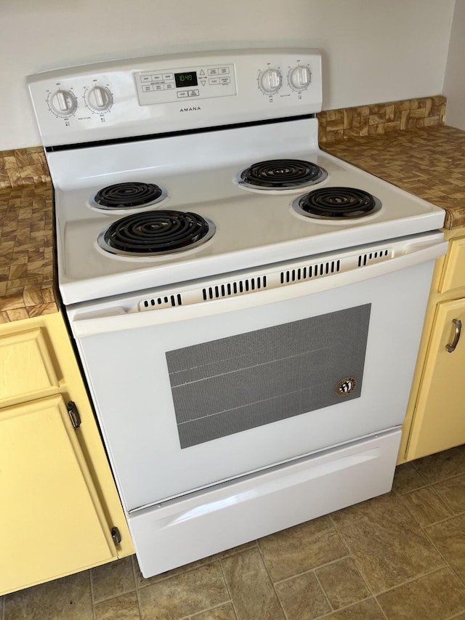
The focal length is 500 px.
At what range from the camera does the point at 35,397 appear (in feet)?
3.25

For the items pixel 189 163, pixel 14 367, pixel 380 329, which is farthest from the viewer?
pixel 189 163

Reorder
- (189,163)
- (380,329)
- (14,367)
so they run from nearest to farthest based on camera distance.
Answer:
(14,367)
(380,329)
(189,163)

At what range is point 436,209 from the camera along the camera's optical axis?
41.8 inches

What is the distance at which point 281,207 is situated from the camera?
1124mm

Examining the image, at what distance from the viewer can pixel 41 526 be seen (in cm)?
114

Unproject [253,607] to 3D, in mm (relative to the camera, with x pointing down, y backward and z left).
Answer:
(763, -1282, -55)

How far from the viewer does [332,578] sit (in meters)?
1.33

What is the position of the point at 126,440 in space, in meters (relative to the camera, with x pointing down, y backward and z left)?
(0.28, -1.06, 0.22)

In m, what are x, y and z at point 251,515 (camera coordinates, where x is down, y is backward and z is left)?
(0.54, -1.32, -0.05)

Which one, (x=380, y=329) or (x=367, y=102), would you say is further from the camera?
(x=367, y=102)

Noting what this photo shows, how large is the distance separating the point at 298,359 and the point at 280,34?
96cm

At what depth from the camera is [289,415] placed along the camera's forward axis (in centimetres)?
117

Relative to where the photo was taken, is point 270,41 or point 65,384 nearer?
point 65,384

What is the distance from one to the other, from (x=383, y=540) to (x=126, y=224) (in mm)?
1121

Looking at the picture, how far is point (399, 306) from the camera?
1.13 metres

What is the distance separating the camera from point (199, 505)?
1221 millimetres

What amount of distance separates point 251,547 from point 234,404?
0.57 m

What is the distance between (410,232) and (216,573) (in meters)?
1.03

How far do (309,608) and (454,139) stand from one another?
1.40 m

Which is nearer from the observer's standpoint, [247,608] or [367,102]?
[247,608]

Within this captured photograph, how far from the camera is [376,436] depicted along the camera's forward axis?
4.39 ft

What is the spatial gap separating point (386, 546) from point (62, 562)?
869mm
